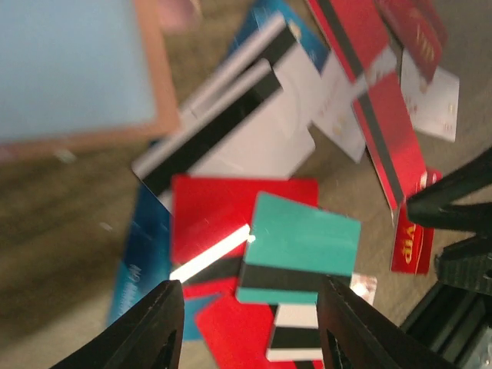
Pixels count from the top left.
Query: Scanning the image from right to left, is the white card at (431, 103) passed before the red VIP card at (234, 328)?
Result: yes
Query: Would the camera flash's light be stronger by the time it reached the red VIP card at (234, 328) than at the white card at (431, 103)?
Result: yes
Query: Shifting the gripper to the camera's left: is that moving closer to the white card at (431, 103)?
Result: no
